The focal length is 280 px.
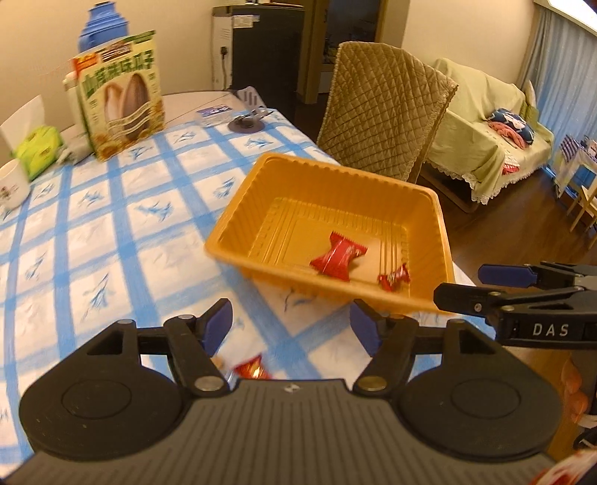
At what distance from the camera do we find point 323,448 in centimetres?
4.1

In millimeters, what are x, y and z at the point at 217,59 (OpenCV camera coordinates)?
(-319, -763, 994)

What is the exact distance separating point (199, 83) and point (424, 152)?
3.372 ft

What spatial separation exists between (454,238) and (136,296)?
67.89 inches

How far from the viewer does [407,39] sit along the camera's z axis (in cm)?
144.3

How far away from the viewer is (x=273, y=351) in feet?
0.888

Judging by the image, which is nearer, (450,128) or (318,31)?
(450,128)

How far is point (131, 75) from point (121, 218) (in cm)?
31.4

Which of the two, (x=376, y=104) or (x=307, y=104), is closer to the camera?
(x=376, y=104)

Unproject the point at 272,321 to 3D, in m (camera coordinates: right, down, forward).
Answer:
(-0.020, 0.093, 0.294)

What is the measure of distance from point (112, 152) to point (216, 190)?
0.298 meters

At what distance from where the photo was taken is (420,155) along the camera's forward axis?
0.799 meters

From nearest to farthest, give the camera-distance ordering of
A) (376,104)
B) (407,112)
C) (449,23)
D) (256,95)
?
(256,95) → (407,112) → (376,104) → (449,23)

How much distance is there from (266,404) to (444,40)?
246.1 cm

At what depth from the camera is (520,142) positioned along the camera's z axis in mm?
1806

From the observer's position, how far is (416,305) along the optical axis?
246mm

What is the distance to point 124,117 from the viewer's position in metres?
0.477

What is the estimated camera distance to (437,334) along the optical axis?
8.2 centimetres

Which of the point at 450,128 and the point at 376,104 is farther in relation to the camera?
the point at 450,128

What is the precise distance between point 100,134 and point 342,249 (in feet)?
1.702

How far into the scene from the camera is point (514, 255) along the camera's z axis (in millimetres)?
1484

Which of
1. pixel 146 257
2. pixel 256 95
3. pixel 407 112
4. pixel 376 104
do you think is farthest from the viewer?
pixel 376 104

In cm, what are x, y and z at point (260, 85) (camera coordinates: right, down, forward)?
(-12.3, -59.3, 97.6)
